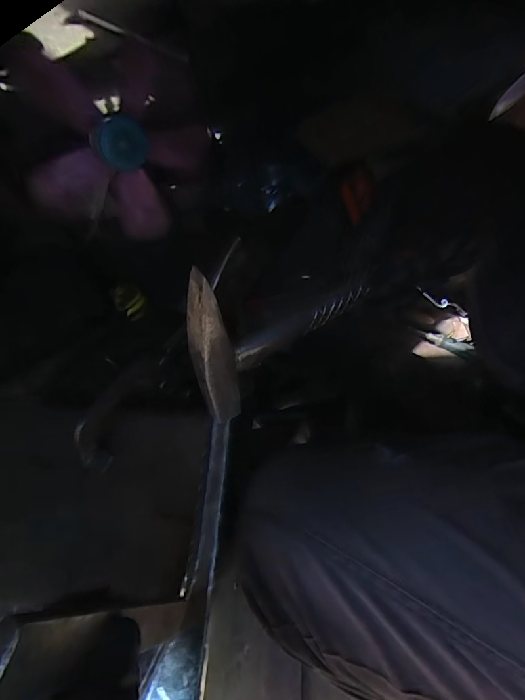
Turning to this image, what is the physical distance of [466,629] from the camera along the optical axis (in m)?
0.23

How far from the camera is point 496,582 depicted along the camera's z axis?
0.764 ft

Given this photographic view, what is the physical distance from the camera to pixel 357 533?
261mm

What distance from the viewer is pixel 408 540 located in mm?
253

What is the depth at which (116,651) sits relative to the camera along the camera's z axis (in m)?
0.19

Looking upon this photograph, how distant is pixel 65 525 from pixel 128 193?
1.752 ft

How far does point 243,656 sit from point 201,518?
1.114ft

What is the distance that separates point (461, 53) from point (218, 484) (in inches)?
44.80

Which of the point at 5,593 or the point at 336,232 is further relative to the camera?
the point at 336,232

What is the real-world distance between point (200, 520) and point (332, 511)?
10.7 cm

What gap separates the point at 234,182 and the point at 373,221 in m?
0.34

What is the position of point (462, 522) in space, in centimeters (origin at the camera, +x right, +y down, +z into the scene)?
(12.6, 10.8, 25.3)

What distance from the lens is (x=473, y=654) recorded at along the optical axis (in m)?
0.23

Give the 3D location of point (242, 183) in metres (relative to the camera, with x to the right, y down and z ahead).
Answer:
(-0.046, -0.380, 0.916)

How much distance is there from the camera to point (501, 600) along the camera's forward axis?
0.752ft

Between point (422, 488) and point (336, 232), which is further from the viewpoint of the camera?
point (336, 232)

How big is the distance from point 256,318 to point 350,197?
285mm

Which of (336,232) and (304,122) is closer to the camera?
(336,232)

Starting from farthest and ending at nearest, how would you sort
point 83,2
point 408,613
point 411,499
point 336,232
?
point 83,2, point 336,232, point 411,499, point 408,613

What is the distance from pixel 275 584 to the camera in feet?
0.90

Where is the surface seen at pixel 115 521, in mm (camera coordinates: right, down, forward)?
(-118, 137, 321)

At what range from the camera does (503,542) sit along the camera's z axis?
0.798ft

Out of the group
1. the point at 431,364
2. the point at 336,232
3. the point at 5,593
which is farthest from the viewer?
the point at 336,232
